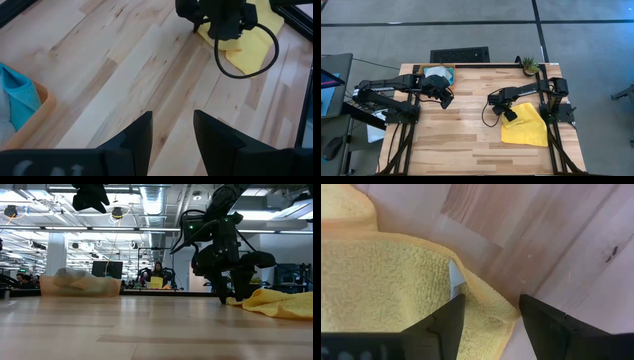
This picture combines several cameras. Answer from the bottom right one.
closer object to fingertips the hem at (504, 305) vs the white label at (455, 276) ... The hem.
